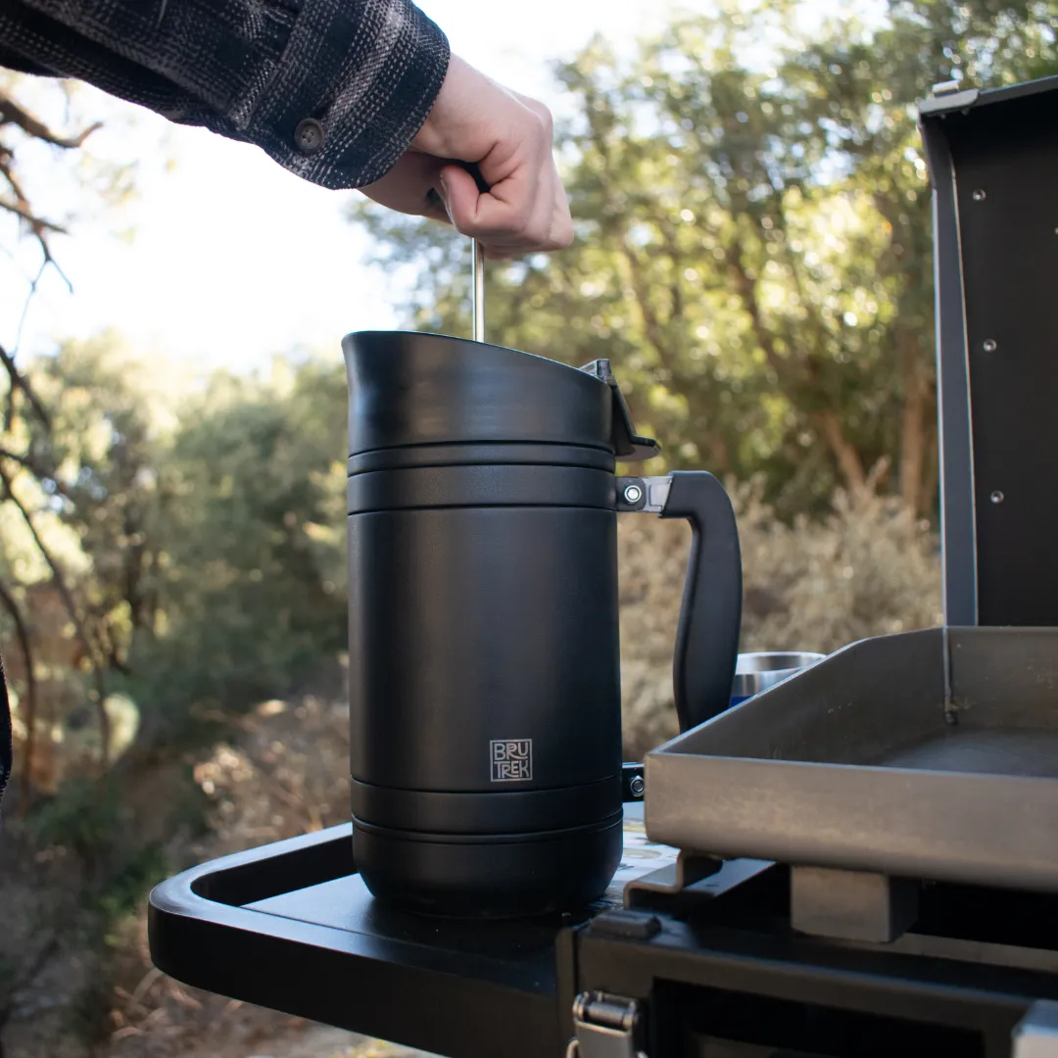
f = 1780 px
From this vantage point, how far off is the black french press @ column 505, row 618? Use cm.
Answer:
About 67.8 cm from the camera.
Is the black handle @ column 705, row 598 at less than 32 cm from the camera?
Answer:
Nope
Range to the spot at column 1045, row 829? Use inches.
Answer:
It's roughly 21.4 in from the lens.
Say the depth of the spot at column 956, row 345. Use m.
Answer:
1.041 m or so.
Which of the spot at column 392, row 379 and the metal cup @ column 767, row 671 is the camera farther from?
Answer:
That would be the metal cup @ column 767, row 671.
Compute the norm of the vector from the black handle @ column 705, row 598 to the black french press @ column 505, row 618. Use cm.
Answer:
Approximately 9.9 cm.
